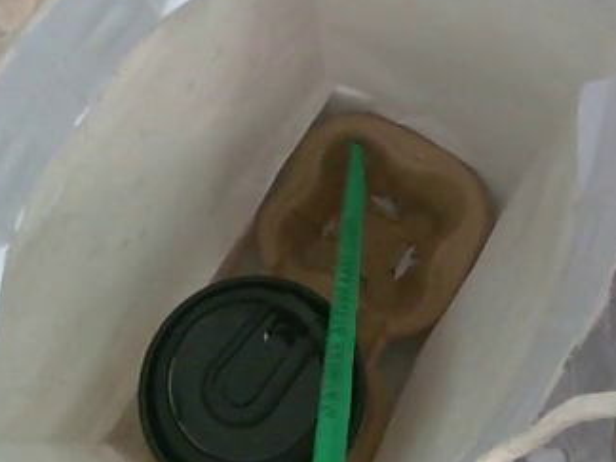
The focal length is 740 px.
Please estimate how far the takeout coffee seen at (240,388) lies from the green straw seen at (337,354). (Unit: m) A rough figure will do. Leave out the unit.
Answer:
0.04
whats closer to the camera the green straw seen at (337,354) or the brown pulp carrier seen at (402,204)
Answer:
green straw
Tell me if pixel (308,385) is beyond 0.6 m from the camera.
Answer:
No
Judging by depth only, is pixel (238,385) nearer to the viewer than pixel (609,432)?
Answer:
Yes
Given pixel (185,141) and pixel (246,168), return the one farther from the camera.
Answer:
pixel (246,168)
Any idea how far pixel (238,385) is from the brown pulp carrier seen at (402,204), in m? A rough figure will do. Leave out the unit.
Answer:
0.16
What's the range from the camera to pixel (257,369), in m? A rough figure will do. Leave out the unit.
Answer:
0.29
